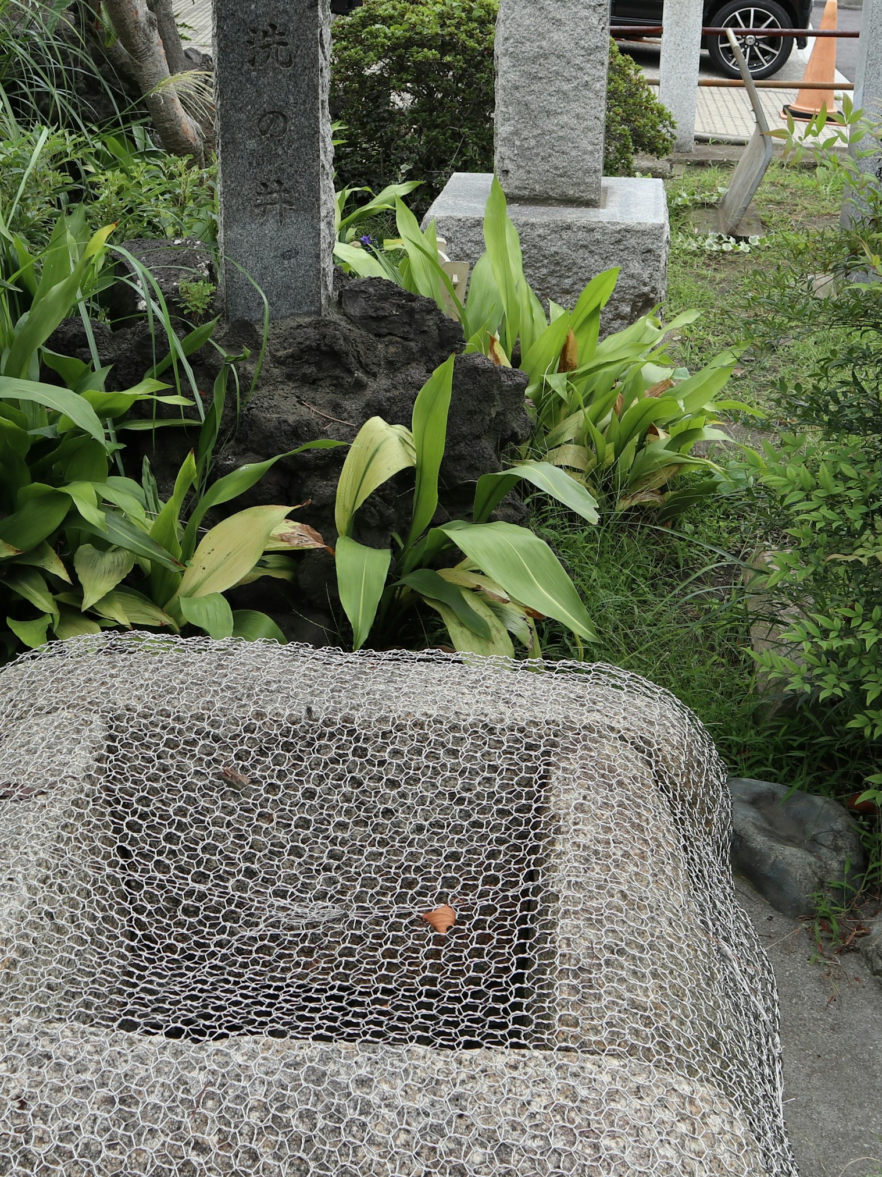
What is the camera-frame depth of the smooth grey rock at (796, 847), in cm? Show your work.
Edge pixels: (795, 789), (795, 916)
Actual span across the line of sight ≈ 23.2 cm
Span in pixels = 916 - 789 = 127 px
Focal length ≈ 1420 px
Distance = focal length · actual span / span in pixels = 1420 · 23.2 / 127 = 259.4 cm
